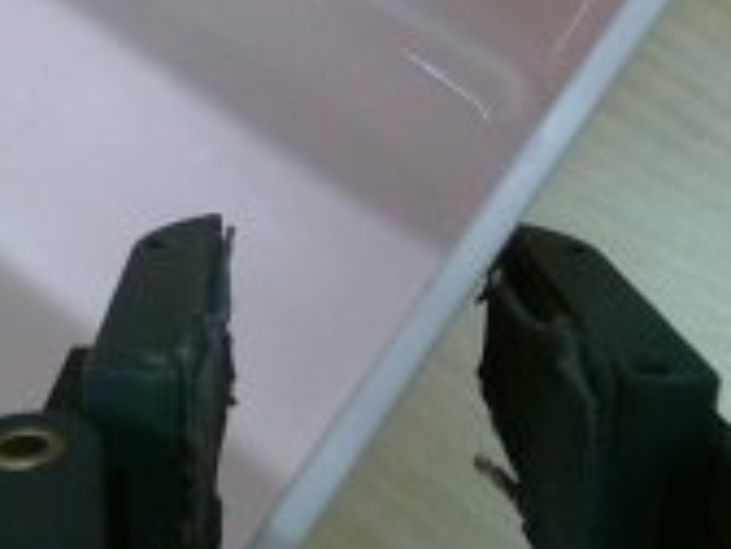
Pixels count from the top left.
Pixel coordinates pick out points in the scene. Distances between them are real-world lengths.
**Question:** Any idea how far pixel column 711, row 163 is from pixel column 467, row 542?
**Answer:** 9.6 centimetres or so.

**Question:** Any idea how far pixel column 258, row 285 is from pixel column 19, row 159?
**Answer:** 6.1 centimetres or so.

**Question:** Any idea how far pixel column 124, row 424 is from pixel column 611, row 333?
**Answer:** 4.1 centimetres or so.

**Question:** What is the depth value of pixel column 467, row 542?
**Answer:** The camera is 19.0 centimetres from pixel column 467, row 542.

**Question:** Find the distance between pixel column 650, row 289 and the camera.
**Answer:** Estimated at 20.4 centimetres.

**Question:** Estimate how far from the lens pixel column 258, row 285 is.
**Answer:** Maybe 20.0 centimetres.

**Question:** Report the depth value at pixel column 124, row 424.
**Answer:** I'd estimate 7.4 centimetres.

**Question:** How far back is pixel column 19, row 159 relative to pixel column 611, row 333, as seen by the camera?
**Answer:** By about 12.3 centimetres.

